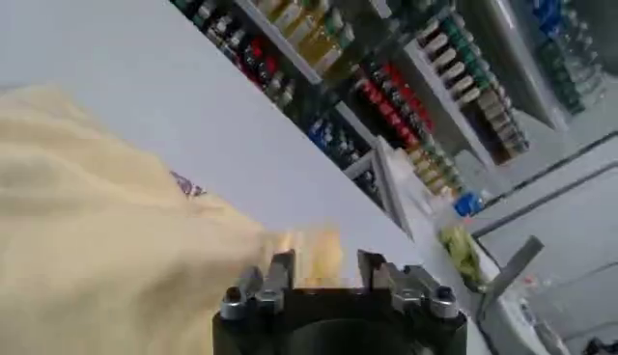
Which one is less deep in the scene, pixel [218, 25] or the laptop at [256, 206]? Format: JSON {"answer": null}
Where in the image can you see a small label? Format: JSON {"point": [185, 186]}
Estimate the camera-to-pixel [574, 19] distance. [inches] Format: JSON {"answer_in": 49.9}
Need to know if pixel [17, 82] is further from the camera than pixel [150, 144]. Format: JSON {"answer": false}
